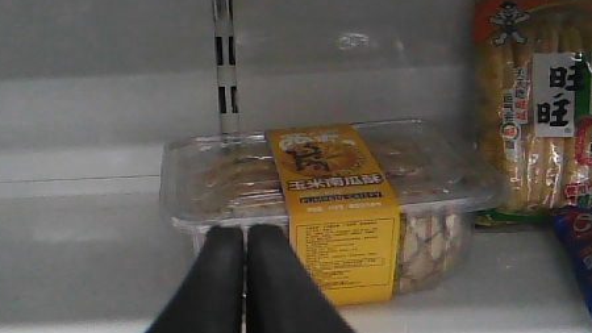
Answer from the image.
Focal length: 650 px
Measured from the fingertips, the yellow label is 31.3 cm away.
